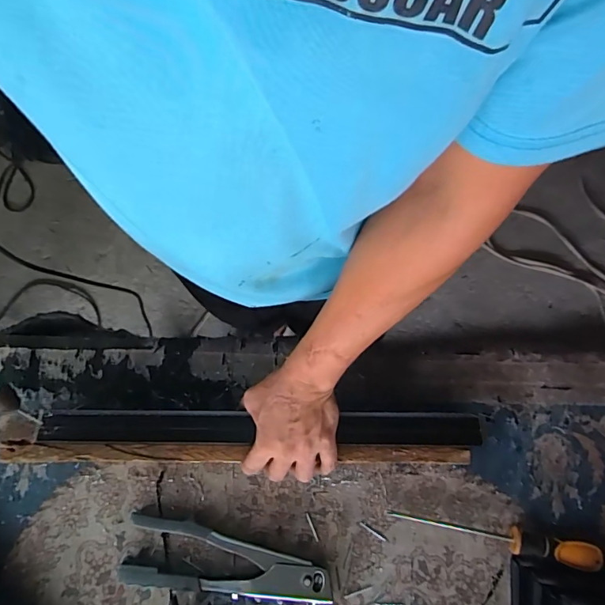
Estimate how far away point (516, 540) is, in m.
0.499
